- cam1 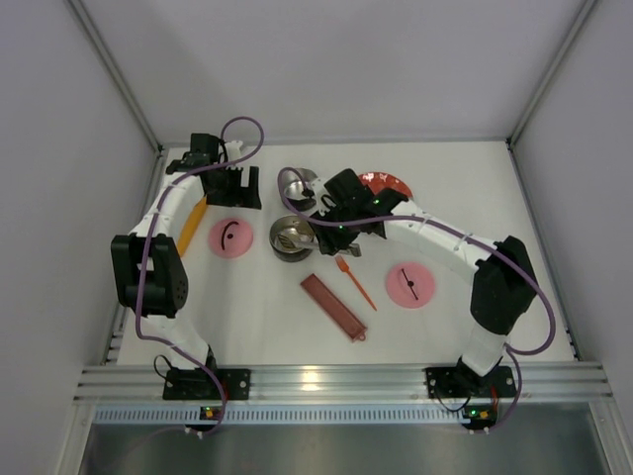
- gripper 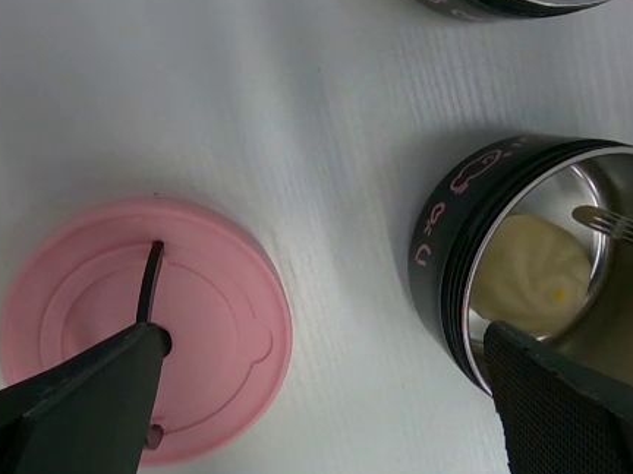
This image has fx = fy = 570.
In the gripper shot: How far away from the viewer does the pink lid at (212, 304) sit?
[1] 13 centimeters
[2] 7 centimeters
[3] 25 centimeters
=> 3
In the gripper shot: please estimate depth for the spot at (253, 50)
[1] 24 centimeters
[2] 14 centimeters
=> 1
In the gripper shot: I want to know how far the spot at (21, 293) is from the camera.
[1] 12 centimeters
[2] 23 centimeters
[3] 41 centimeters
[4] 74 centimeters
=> 2
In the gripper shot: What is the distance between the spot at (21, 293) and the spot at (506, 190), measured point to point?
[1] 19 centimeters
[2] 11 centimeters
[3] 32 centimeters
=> 1
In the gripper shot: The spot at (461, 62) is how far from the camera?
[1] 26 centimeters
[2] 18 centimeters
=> 1
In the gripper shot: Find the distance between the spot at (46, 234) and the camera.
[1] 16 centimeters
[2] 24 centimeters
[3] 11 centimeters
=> 2
